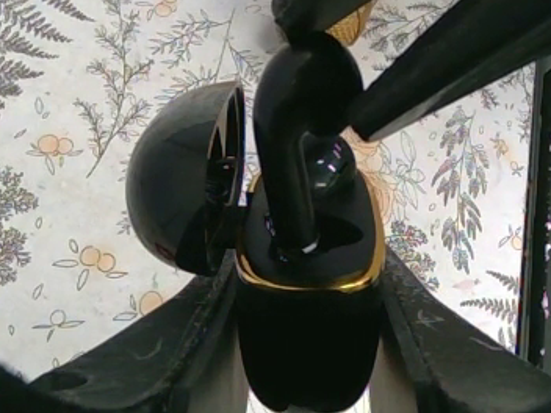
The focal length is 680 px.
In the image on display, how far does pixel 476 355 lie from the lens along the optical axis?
0.084 meters

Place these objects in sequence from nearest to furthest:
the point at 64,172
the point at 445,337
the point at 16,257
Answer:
the point at 445,337 → the point at 16,257 → the point at 64,172

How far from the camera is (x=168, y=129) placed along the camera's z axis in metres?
0.101

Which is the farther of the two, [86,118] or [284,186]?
[86,118]

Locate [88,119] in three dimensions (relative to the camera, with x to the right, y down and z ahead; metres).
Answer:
(-0.095, -0.045, 0.348)

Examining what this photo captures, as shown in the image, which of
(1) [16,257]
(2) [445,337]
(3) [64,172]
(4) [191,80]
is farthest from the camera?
(4) [191,80]

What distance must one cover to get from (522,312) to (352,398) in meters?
0.308

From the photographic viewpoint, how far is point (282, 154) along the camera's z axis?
9.3cm

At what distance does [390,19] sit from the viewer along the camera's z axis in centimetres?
43.1

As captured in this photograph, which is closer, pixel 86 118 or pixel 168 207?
pixel 168 207

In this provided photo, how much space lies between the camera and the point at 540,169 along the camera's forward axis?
0.424 metres

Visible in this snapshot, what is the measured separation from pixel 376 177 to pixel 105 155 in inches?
5.88

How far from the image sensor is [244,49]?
0.391m

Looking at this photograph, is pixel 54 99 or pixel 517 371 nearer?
pixel 517 371

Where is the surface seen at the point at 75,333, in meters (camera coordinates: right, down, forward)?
(-0.089, 0.057, 0.310)

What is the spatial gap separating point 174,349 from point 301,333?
0.062 feet

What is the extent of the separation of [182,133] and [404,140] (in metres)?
0.315

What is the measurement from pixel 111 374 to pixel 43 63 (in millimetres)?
307

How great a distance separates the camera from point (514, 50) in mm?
76

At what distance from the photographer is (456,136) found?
0.412 metres

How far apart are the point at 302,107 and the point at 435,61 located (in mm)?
21

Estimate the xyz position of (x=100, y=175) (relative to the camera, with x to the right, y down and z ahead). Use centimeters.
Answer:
(-8.6, -1.5, 33.9)

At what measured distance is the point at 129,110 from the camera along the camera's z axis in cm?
35.7
